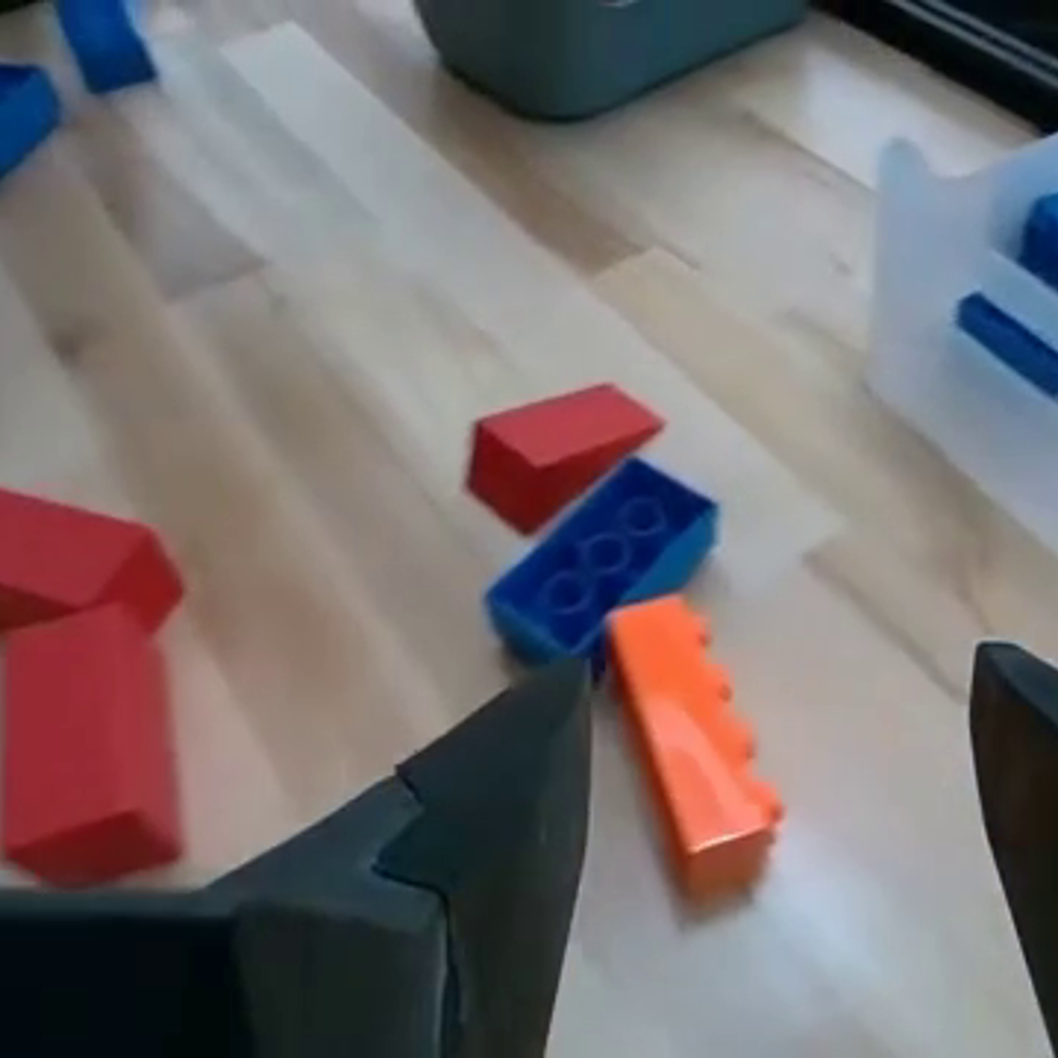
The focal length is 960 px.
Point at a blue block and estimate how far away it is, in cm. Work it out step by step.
Pixel: (624, 553)
Edges: (516, 653), (689, 490)
Apparent span = √((689 - 516)² + (653 - 490)²) = 238 px
Physical span ≈ 6.8 cm
Depth = focal length × physical span / apparent span = 960 × 6.8 / 238 = 27.4 cm
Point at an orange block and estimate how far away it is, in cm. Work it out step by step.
Pixel: (674, 686)
Edges: (656, 600), (743, 884)
Apparent span = √((743 - 656)² + (884 - 600)²) = 297 px
Physical span ≈ 7.0 cm
Depth = focal length × physical span / apparent span = 960 × 7.0 / 297 = 22.6 cm
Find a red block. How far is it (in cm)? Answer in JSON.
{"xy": [22, 559], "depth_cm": 25.1}
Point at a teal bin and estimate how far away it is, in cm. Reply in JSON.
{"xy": [556, 57], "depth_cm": 40.2}
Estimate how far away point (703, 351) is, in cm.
34.2
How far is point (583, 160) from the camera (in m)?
0.415
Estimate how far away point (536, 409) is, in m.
0.303
